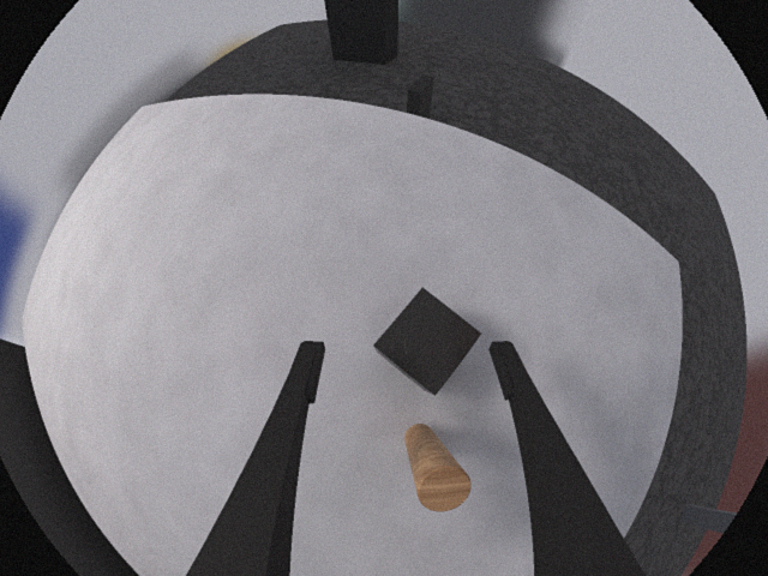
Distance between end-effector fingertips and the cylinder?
5 centimeters
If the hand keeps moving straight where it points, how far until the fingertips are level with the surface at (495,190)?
14 centimeters
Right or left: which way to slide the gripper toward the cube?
Right
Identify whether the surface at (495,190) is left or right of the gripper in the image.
Right
